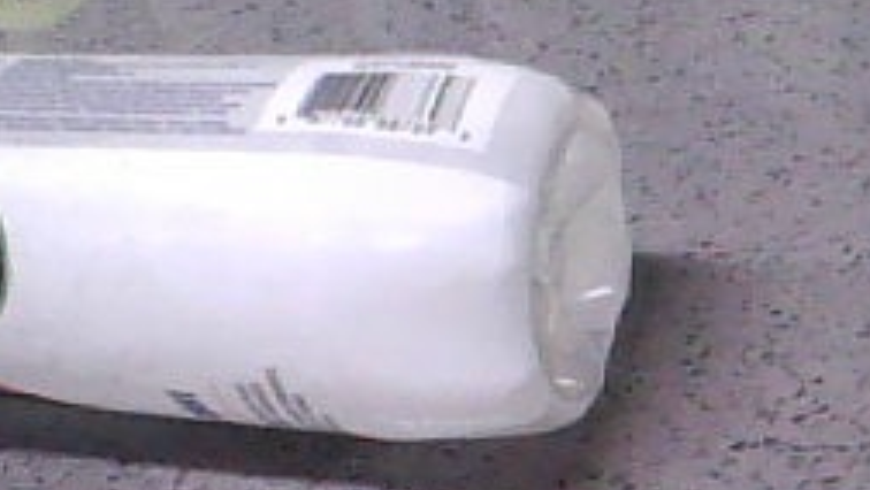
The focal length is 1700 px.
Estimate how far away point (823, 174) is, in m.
0.386
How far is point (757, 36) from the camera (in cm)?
44.1
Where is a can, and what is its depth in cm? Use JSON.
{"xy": [308, 243], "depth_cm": 28.7}
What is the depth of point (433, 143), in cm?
28.7
